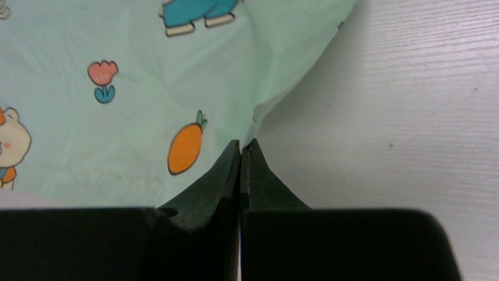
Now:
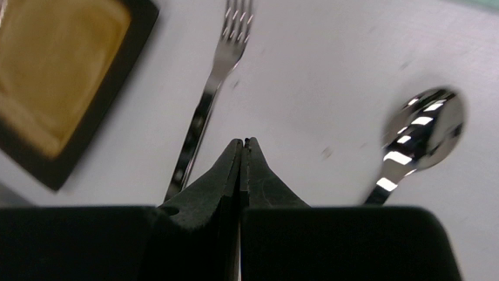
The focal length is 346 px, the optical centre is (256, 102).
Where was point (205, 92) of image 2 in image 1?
out of view
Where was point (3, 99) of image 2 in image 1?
out of view
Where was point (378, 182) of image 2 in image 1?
out of view
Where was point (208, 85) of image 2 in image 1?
out of view
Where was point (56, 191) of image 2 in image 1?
out of view
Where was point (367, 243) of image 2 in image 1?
on the gripper
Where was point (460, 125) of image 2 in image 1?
out of view
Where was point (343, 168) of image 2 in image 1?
out of view
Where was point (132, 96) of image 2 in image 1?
out of view
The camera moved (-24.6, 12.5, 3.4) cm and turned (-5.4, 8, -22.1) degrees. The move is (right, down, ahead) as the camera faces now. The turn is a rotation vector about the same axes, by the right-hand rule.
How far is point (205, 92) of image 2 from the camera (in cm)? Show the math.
Same point in image 1: out of view, so can't triangulate
Depth ~ 28.3 cm
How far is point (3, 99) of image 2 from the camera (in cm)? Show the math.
Same point in image 1: out of view, so can't triangulate
Depth ~ 33.7 cm
